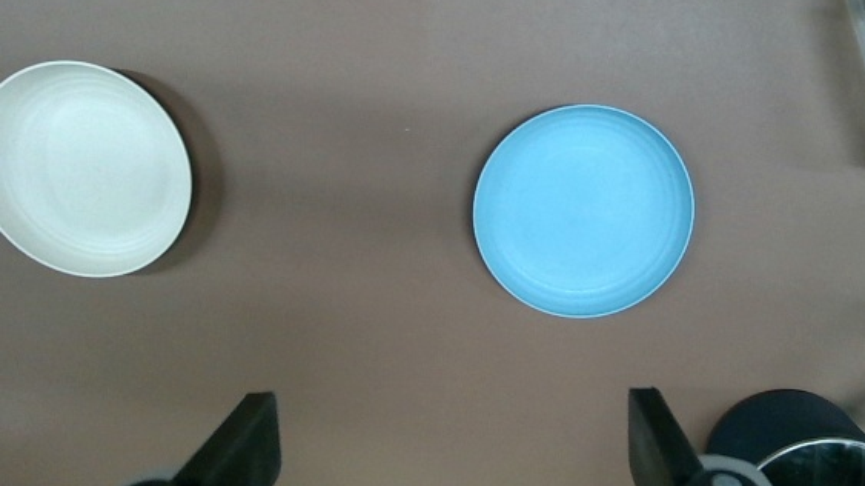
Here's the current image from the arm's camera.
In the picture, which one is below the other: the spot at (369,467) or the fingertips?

the spot at (369,467)

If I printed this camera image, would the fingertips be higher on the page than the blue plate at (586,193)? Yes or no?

no

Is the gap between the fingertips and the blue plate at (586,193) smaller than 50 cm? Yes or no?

yes

